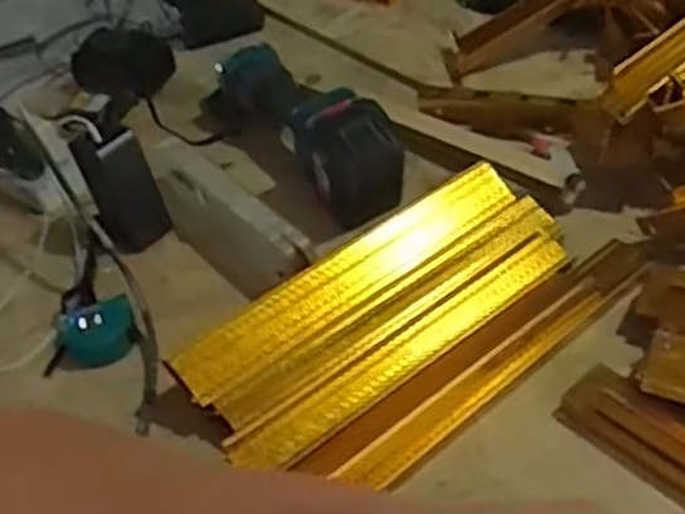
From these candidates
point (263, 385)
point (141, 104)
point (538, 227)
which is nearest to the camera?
point (263, 385)

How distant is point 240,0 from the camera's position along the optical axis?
1.273 metres

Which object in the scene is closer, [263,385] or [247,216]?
[263,385]

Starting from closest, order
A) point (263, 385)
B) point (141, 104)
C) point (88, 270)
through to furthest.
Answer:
point (263, 385) → point (88, 270) → point (141, 104)

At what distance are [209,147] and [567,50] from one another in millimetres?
444

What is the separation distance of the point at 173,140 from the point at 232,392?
1.327 ft

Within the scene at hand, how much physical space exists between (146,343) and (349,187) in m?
0.248

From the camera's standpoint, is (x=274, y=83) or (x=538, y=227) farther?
(x=274, y=83)

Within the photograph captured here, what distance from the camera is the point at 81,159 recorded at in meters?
0.958

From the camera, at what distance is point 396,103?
3.369ft

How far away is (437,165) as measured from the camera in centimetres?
106.0

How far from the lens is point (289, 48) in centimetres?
125.0

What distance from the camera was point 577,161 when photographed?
0.916m

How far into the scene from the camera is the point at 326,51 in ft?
3.996

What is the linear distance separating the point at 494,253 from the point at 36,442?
0.543 meters

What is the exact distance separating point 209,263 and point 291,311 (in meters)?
0.222

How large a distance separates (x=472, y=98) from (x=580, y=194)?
0.650 ft

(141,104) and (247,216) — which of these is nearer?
(247,216)

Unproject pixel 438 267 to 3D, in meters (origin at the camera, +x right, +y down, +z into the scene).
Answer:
(0.087, 0.009, 0.808)

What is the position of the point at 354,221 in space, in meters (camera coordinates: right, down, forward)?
(0.013, -0.036, 0.924)

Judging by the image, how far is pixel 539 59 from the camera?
1.080m

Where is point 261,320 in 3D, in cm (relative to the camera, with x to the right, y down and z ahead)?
(-6.8, 5.4, 76.8)

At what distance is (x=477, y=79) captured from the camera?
1.086 m
